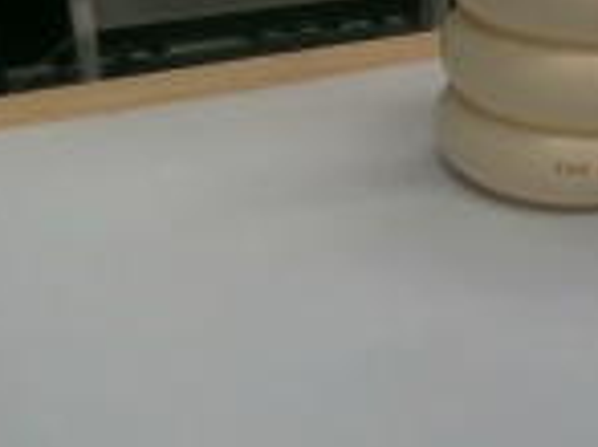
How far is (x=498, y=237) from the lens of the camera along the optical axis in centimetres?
33.1

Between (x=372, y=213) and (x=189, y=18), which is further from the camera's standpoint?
(x=189, y=18)

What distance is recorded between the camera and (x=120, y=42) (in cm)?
194.0

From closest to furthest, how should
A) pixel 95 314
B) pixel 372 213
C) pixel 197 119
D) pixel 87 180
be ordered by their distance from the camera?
pixel 95 314 → pixel 372 213 → pixel 87 180 → pixel 197 119

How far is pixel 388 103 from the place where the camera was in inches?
17.50

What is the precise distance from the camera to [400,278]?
1.006 feet

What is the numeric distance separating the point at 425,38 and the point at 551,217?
0.270 metres

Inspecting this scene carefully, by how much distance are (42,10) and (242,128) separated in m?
1.433

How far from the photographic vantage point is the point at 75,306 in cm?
29.6

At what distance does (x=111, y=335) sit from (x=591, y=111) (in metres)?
0.186

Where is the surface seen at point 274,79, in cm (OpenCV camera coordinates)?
(-1.4, -8.2, 52.4)

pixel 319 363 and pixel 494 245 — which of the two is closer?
pixel 319 363

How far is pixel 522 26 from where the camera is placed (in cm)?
31.9

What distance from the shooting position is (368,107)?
442 millimetres

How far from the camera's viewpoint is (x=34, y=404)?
0.254 meters

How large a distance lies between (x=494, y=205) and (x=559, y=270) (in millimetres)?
50

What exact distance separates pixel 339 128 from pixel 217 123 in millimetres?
58

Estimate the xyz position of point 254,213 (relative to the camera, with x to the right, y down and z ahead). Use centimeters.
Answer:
(-1.7, -0.3, 34.9)

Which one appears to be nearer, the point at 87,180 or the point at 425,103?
the point at 87,180

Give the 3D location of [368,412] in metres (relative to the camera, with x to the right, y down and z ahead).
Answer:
(0.020, 0.054, 0.247)

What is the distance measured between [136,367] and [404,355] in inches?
3.24

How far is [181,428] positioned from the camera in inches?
9.58

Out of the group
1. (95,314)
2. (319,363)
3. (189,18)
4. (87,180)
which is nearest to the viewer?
(319,363)
